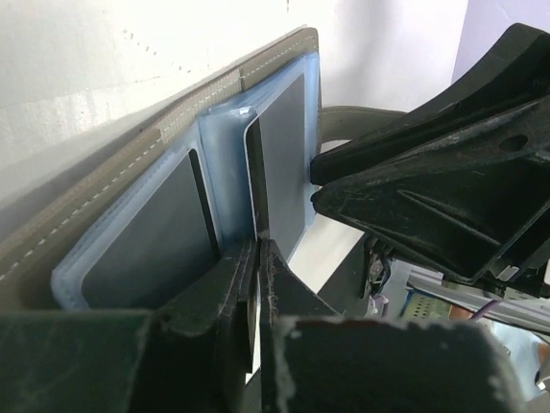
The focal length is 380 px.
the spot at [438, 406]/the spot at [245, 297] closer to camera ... The spot at [438, 406]
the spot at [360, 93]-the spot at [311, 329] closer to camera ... The spot at [311, 329]
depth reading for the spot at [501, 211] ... 15.9 cm
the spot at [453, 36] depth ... 50.5 cm
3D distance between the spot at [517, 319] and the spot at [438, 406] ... 76.4 cm
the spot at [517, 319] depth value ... 65.0 cm
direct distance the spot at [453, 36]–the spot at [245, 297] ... 54.7 cm
